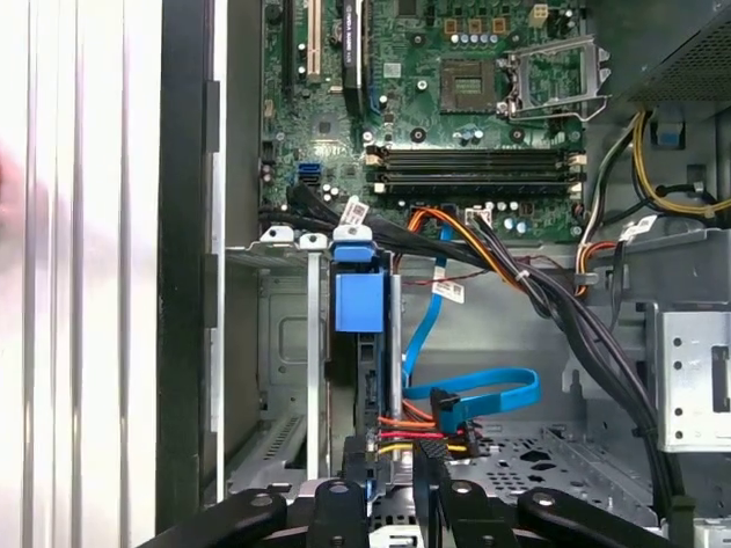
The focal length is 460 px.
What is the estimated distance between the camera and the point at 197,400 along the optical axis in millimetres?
189

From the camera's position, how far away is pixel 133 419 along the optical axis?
36.3 centimetres

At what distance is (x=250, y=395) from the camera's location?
321mm

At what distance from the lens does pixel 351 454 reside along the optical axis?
147mm

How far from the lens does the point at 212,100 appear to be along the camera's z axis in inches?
7.85

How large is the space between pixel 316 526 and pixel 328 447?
11.2 cm

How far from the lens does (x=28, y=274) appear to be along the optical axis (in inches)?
14.61

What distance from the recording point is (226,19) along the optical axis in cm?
20.3

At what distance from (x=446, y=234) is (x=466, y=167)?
6.3 cm

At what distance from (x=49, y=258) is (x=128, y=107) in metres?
0.141

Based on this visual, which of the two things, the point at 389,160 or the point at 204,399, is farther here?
the point at 389,160

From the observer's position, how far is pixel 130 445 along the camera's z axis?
36.2 centimetres

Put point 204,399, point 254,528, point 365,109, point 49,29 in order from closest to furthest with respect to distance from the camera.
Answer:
point 254,528 < point 204,399 < point 365,109 < point 49,29

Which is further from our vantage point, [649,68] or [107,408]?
[107,408]

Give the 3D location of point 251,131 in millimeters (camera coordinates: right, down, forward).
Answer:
(-79, -99, 321)

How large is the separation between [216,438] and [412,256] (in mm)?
171

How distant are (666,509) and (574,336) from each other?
0.088 metres

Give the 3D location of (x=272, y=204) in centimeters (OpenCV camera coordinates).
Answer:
(-6.9, -5.2, 34.6)

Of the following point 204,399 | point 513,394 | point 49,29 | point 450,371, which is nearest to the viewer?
point 204,399

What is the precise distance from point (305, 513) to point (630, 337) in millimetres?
316

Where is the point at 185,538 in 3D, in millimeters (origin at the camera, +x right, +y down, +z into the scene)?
(-38, 56, 95)

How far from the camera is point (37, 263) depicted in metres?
0.372

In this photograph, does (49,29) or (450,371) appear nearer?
(450,371)
